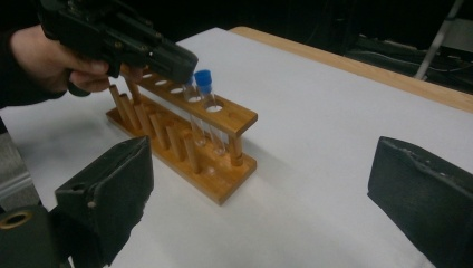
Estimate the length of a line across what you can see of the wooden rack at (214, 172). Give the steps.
Real size ≈ 17.5 cm
Edges: (139, 83), (252, 171)
Apparent size = √((252 - 139)² + (171 - 83)²) = 143 px
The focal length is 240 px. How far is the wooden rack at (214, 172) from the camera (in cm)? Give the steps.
Distance from the camera = focal length × real size / apparent size = 240 × 17.5 / 143 = 29.4 cm
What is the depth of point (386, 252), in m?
0.22
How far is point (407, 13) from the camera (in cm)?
175.0
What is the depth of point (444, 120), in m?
0.35
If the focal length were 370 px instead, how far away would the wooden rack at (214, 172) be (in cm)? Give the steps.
Distance from the camera = focal length × real size / apparent size = 370 × 17.5 / 143 = 45.3 cm
